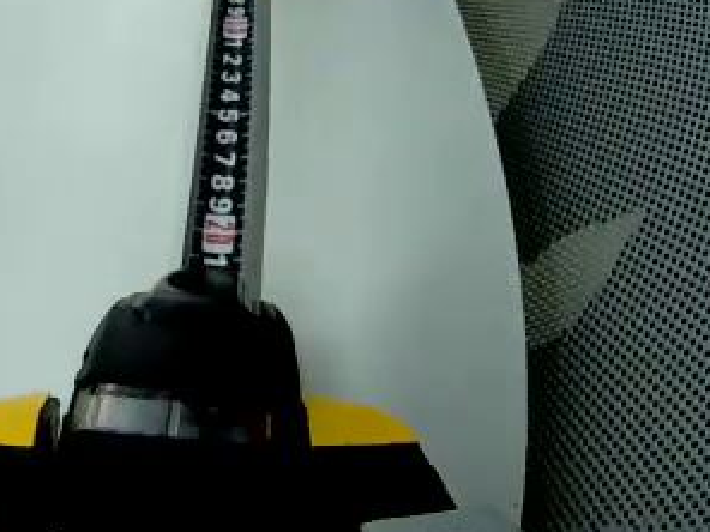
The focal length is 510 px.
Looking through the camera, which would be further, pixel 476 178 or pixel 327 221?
pixel 476 178

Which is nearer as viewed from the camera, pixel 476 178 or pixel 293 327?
pixel 293 327

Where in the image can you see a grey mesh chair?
(680, 183)

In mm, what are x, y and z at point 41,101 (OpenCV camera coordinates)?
(-138, -72, 187)

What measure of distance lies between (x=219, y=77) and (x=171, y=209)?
6.6cm

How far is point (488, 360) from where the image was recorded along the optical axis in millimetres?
195

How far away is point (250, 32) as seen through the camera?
0.712ft

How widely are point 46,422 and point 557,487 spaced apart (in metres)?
0.192

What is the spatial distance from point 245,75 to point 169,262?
0.298 feet

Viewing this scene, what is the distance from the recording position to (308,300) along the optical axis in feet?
0.609

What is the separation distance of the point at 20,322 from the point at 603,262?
9.48 inches

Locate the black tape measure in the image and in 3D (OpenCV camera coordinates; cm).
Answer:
(181, 446), at (-2.6, 3.1, 7.7)

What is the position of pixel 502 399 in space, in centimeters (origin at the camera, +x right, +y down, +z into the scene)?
(6.0, 5.3, 19.1)

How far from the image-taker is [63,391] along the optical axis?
0.496ft

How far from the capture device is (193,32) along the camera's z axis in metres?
0.219

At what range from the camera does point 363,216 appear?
0.665ft

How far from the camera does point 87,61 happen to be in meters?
0.200

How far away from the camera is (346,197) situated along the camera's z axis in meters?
0.204

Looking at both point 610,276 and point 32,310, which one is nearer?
point 32,310
